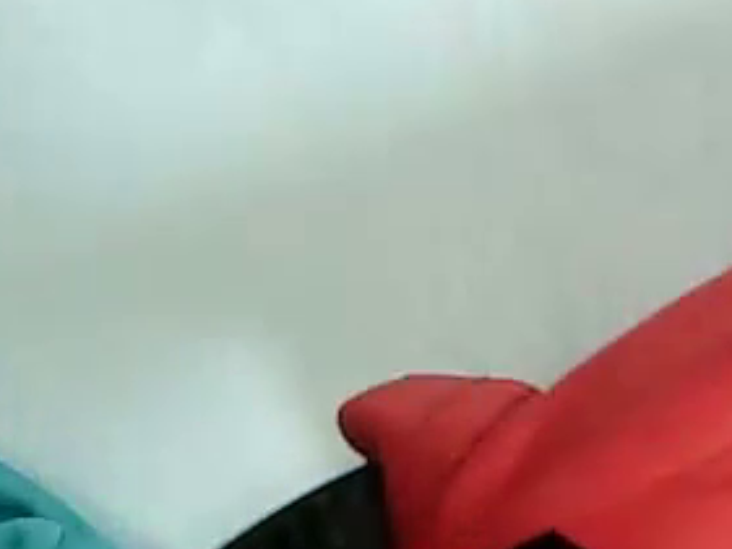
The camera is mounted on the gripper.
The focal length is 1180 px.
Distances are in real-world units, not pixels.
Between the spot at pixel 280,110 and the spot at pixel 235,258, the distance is 2.6 cm.
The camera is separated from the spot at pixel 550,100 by 18.6 cm.
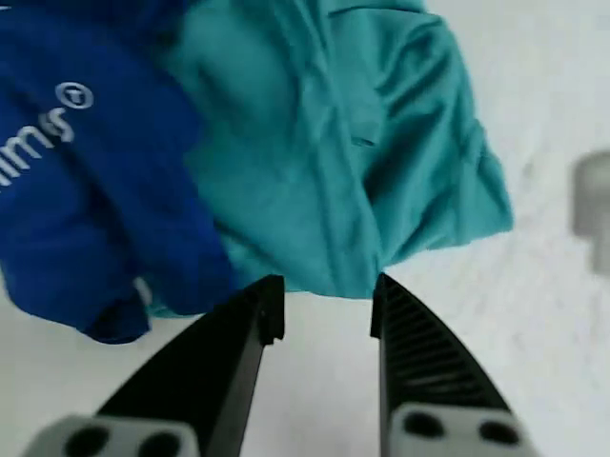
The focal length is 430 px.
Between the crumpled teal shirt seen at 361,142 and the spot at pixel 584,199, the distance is 11.2 cm.
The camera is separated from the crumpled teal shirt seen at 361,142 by 20.8 cm.
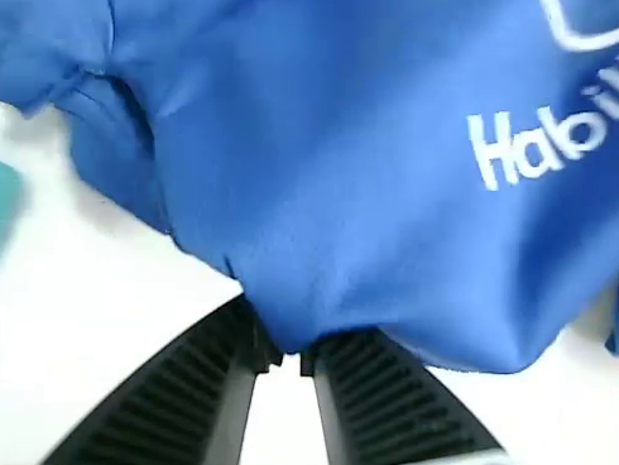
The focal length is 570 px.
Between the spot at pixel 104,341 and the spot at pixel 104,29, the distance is 12.0 cm.
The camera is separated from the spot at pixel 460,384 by 22.8 cm.
